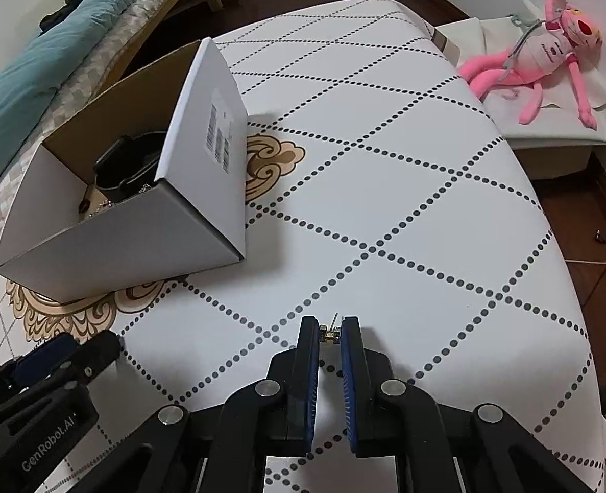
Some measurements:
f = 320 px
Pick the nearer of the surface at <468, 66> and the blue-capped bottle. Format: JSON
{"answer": null}
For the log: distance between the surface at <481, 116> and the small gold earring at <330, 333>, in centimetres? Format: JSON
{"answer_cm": 15.4}
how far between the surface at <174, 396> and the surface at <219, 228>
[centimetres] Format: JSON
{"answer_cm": 8.9}
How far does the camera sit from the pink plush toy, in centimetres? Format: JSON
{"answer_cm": 39.3}
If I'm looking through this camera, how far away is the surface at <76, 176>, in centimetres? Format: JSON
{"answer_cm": 22.9}
